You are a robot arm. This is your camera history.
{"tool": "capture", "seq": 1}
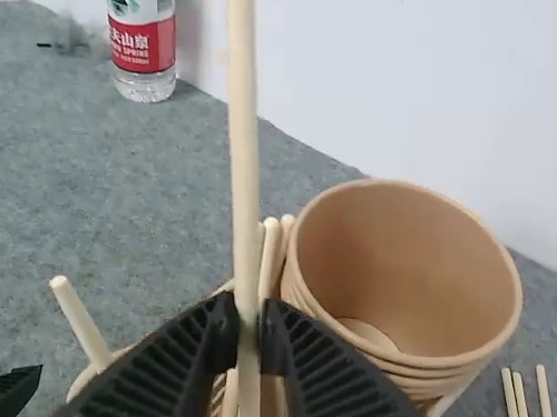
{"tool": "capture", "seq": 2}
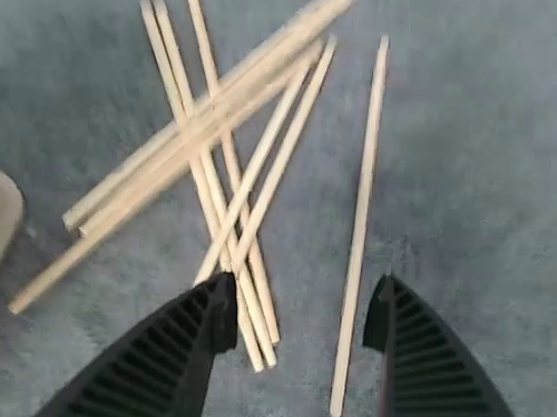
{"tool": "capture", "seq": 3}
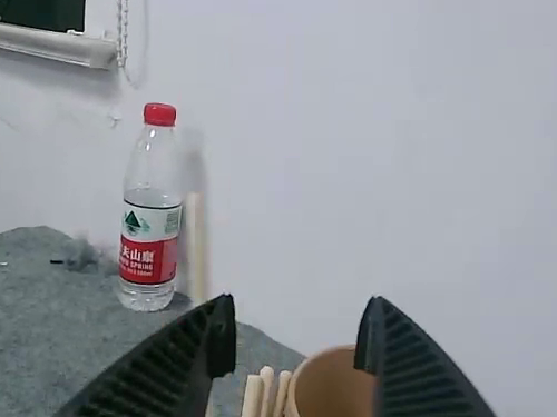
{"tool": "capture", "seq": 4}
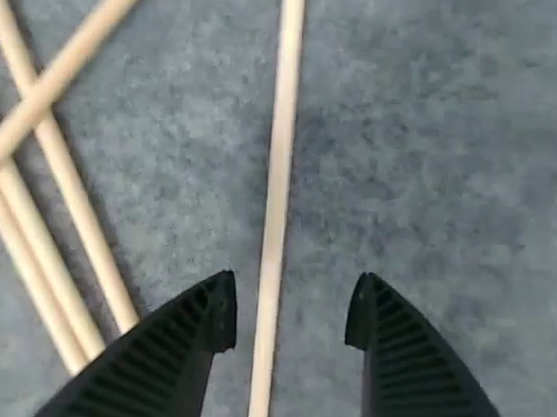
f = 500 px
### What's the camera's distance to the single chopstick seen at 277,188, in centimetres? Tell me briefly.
I'd say 15.2 centimeters.

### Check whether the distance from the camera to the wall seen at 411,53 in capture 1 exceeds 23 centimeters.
yes

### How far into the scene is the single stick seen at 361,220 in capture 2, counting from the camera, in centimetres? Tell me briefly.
Depth: 25.1 centimeters.

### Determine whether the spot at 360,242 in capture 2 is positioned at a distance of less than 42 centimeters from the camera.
yes

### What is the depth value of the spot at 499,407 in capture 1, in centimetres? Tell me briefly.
It's 33.0 centimeters away.

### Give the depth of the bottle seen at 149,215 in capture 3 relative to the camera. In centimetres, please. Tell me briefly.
Looks like 54.3 centimeters.

